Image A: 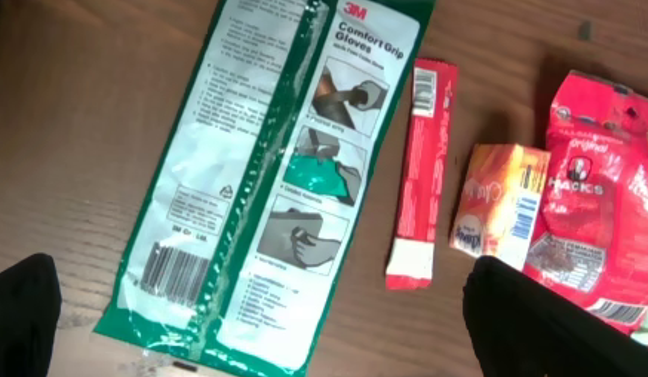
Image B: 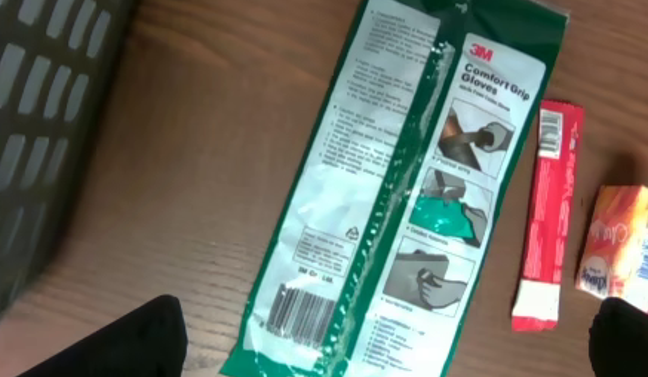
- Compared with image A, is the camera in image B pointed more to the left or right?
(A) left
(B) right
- A
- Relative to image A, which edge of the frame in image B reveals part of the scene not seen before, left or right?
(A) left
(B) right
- A
